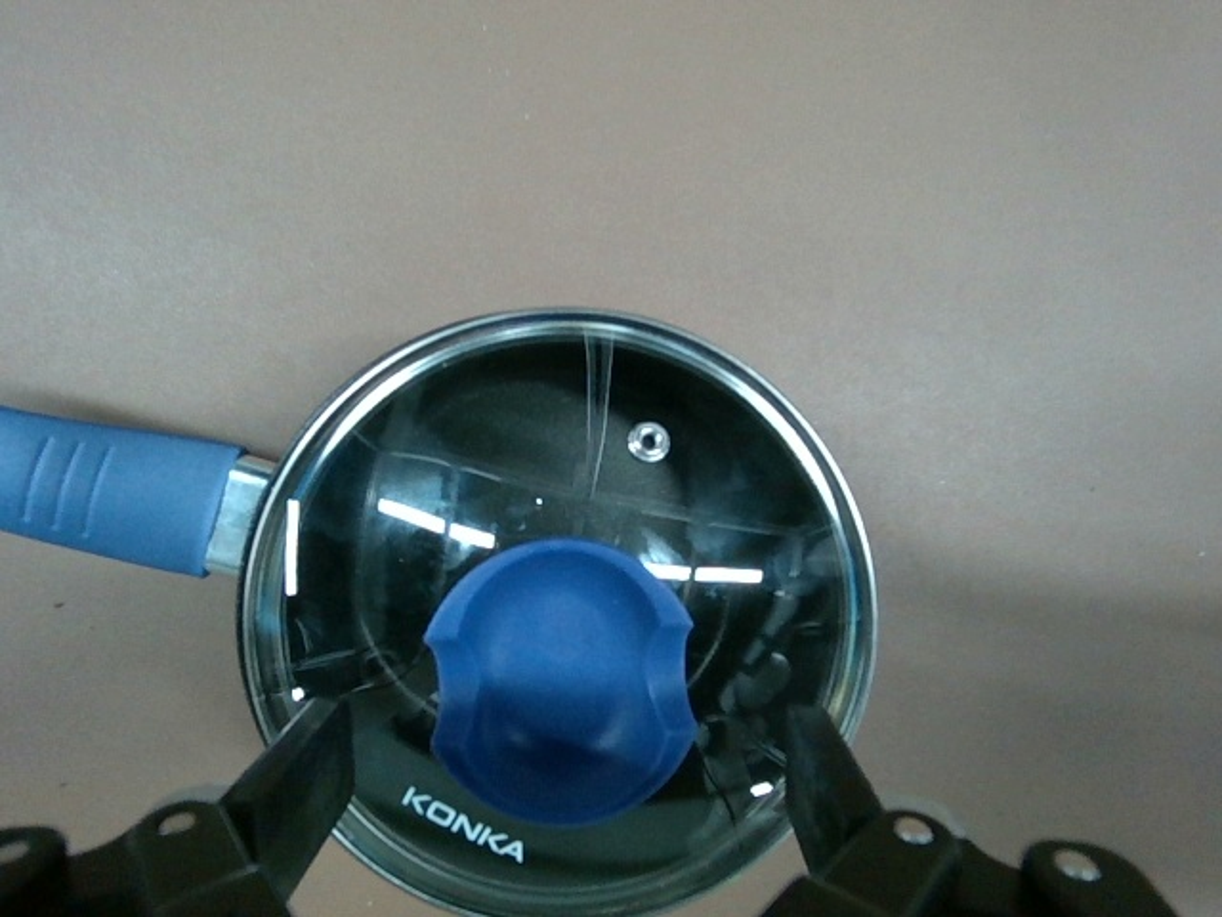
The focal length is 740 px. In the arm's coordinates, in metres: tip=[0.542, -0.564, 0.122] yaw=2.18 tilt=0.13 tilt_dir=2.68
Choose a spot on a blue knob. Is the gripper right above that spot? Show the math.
Blue knob: pixel (566, 725)
Where the gripper would land: (570, 746)
Gap right in the picture ~ -0.001 m
Gap up in the picture ~ 0.006 m
Picture right, in the arm's axes = (cos(yaw), sin(yaw)) = (cos(2.18), sin(2.18)) = (-0.572, 0.820)
Picture up, in the arm's axes = (-sin(yaw), cos(yaw)) = (-0.820, -0.572)
Move = gap right * picture right + gap up * picture up = -0.001 * (-0.572, 0.820) + 0.006 * (-0.820, -0.572) = (-0.004, -0.004) m
Target = tip + move = (0.542, -0.564) + (-0.004, -0.004) = (0.538, -0.568) m
Length of the move = sqrt((-0.004)**2 + (-0.004)**2) = 0.006 m
Lined up (within 0.02 m)? 0.006 < 0.02, so yes
